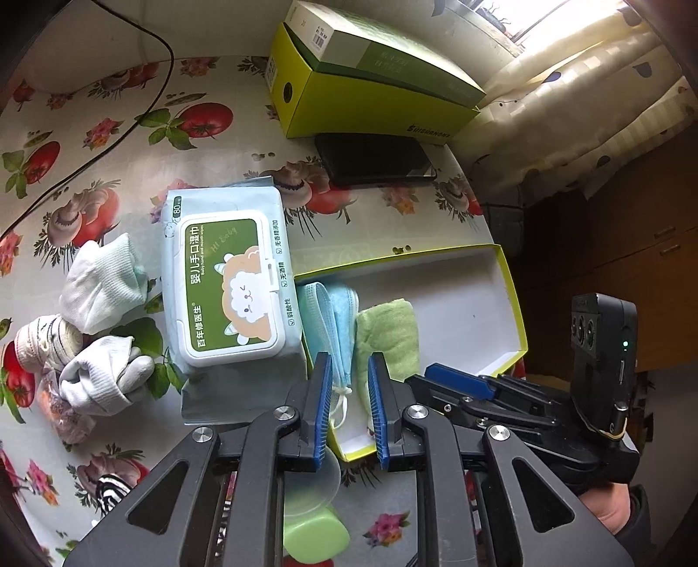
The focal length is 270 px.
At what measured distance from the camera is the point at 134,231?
0.180 m

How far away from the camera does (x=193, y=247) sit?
0.471 ft

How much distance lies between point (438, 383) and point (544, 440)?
84 mm

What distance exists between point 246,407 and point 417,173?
0.327 metres

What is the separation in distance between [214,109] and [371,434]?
39.2 cm

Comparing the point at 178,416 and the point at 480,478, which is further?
the point at 178,416

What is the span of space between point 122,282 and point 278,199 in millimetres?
135

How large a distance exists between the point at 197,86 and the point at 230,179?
0.182 m

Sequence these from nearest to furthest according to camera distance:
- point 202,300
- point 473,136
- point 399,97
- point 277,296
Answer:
point 202,300
point 277,296
point 399,97
point 473,136

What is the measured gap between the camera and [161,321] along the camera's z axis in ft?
0.588

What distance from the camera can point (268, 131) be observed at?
0.849 ft

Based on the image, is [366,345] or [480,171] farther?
[480,171]

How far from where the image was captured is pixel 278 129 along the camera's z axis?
0.265 metres

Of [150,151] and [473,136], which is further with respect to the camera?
[473,136]

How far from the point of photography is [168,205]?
148 millimetres

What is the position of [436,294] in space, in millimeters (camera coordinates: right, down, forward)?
(99, 2, 288)

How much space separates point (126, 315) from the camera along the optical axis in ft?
0.540

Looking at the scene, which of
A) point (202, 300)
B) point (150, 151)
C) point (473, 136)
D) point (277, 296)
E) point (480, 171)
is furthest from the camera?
point (480, 171)

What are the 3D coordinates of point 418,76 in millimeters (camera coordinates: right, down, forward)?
(78, -235, 214)

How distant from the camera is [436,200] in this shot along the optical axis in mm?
335

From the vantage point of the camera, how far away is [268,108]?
0.873ft

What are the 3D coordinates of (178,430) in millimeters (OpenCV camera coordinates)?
(-136, 111, 164)

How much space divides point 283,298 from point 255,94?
11.51 inches
